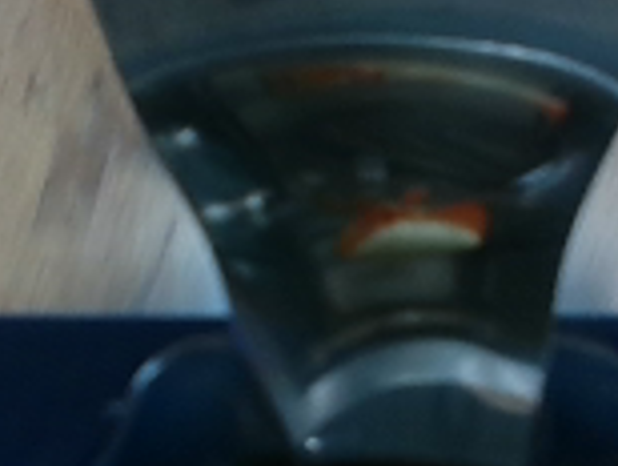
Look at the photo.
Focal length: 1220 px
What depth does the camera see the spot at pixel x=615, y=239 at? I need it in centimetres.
27.1 centimetres

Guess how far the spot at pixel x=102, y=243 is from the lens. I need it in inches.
10.0 inches

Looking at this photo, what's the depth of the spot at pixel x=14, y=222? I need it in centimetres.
25.1 centimetres

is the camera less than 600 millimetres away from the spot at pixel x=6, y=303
yes

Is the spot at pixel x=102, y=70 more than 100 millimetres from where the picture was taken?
yes

